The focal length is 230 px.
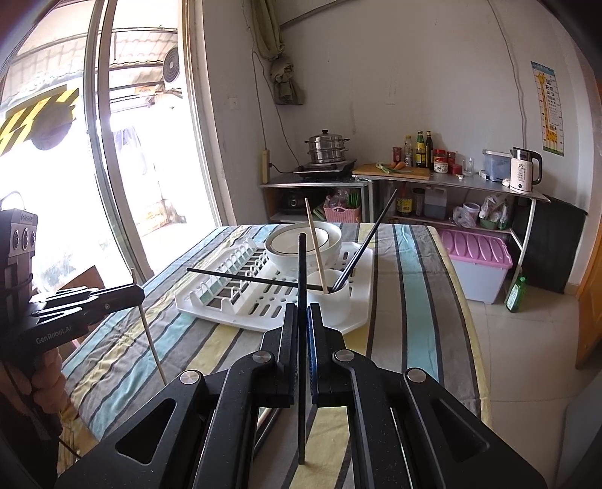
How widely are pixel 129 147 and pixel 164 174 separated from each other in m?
0.775

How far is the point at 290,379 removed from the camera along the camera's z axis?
7.0cm

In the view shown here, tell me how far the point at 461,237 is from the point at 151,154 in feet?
10.892

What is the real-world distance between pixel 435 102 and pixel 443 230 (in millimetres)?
889

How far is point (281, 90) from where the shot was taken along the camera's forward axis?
4.830 ft

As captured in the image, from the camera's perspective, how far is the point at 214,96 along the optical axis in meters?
1.071

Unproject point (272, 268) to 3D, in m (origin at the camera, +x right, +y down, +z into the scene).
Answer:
(-0.059, 0.035, 0.518)

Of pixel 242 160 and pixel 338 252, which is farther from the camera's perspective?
pixel 242 160

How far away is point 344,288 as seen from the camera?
315 millimetres

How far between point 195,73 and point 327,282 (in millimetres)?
1447

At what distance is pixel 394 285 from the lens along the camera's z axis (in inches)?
16.09

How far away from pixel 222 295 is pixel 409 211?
1405 mm

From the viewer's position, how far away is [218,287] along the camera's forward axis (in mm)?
463

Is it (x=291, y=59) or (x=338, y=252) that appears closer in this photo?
(x=338, y=252)

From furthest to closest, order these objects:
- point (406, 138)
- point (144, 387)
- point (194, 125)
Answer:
point (406, 138)
point (194, 125)
point (144, 387)

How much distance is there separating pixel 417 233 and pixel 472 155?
1.166 metres

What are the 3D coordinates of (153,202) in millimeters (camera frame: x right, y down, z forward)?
(-2341, -806, 3124)

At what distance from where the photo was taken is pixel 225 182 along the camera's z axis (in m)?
1.309

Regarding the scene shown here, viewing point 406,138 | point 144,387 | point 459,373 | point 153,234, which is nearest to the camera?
point 459,373

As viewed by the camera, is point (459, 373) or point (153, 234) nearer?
point (459, 373)

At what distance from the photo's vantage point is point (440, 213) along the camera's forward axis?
1.321m

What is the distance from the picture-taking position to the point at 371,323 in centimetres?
33.9

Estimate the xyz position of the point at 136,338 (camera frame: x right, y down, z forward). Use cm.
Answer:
(-32.2, 17.1, 35.1)
